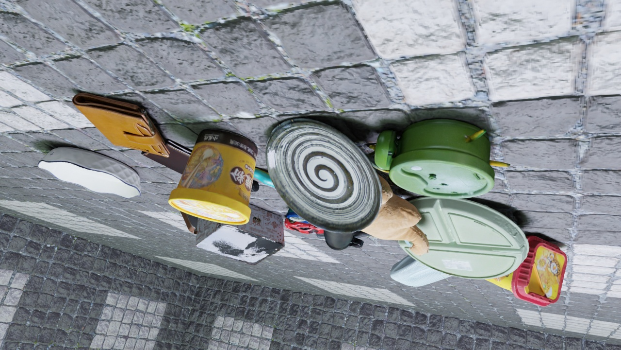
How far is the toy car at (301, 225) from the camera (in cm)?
104.6
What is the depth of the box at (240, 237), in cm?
108.0
